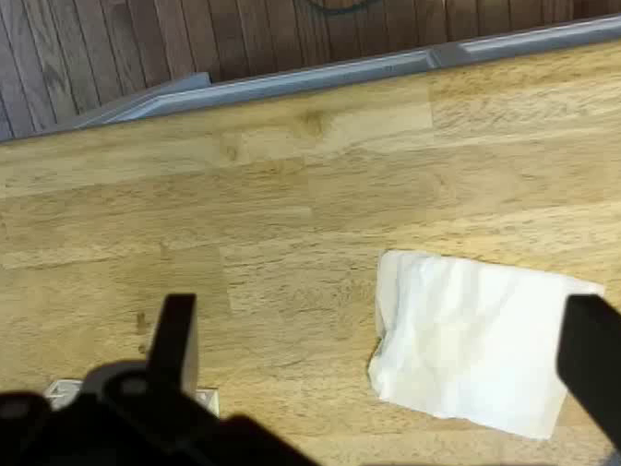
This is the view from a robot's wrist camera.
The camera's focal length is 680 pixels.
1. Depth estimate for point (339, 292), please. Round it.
56 centimetres
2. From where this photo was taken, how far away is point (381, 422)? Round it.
60 centimetres
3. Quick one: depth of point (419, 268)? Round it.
54 centimetres
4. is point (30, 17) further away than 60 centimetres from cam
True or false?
true
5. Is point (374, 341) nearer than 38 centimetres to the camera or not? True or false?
false
